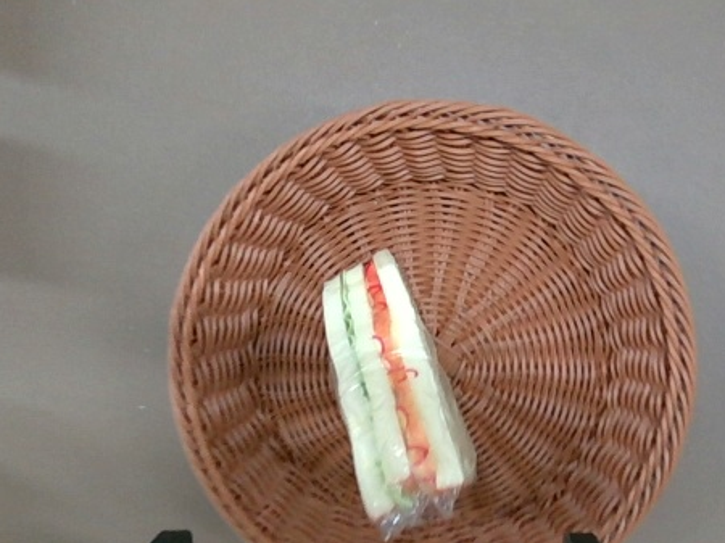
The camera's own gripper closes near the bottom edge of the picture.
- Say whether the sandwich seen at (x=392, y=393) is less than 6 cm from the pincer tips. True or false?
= False.
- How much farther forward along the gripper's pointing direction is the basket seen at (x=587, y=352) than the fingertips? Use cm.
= 22.4
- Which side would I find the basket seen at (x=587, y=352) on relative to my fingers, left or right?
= right
